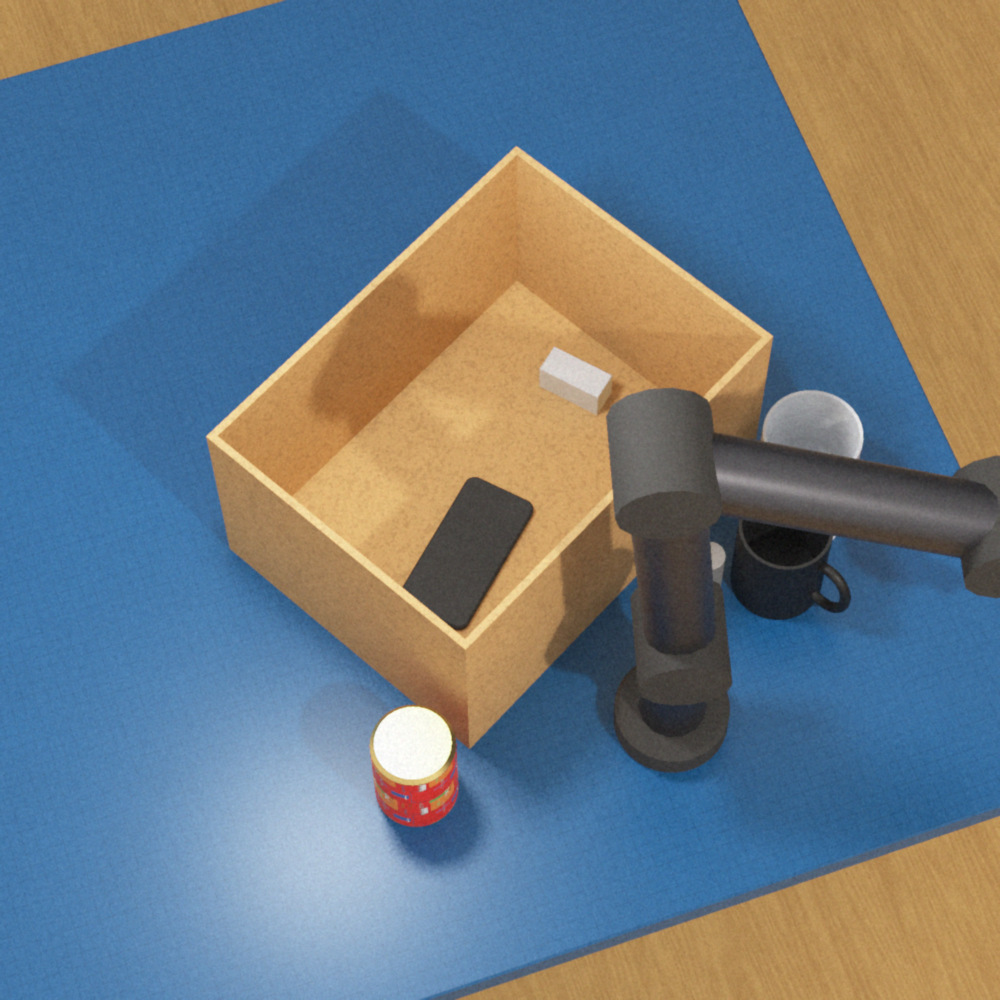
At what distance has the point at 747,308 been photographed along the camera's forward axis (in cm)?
266.4

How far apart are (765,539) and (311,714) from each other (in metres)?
0.451

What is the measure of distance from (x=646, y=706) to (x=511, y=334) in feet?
1.441

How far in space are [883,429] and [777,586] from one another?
240 mm

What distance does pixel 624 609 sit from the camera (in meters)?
2.518

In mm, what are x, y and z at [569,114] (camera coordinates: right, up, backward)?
(70, 389, -2768)

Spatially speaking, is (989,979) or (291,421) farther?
(989,979)

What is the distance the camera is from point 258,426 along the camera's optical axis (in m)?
2.408

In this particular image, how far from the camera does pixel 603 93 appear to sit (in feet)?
9.118

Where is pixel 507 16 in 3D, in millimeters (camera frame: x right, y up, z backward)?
(8, 498, -2823)

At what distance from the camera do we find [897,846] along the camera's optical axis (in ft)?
7.972

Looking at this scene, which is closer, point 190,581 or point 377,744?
point 377,744

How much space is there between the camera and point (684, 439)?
199.0 centimetres

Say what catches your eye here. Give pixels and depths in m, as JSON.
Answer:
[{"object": "phone", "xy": [468, 551], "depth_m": 2.534}, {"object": "block", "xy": [575, 380], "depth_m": 2.585}]

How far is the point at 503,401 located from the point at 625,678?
1.052ft

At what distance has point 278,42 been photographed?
110.62 inches

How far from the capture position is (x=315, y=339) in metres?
2.396

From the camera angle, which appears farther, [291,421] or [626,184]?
[626,184]
